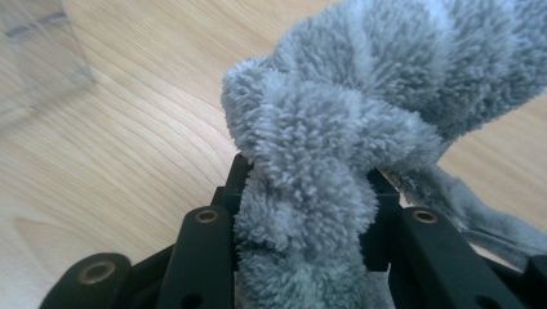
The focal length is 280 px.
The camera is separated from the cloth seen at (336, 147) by 7 centimeters.
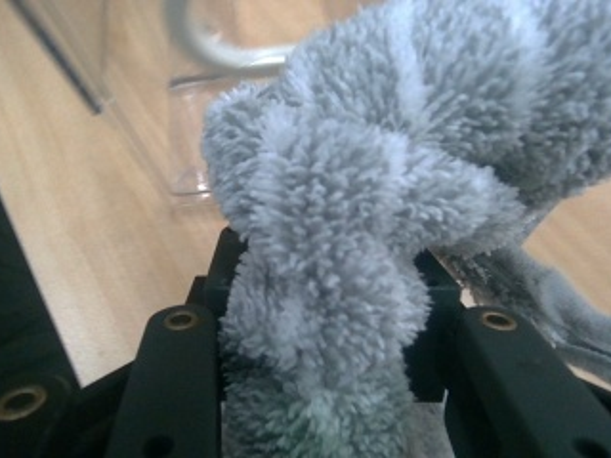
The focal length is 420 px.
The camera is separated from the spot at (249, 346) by 7 centimeters.
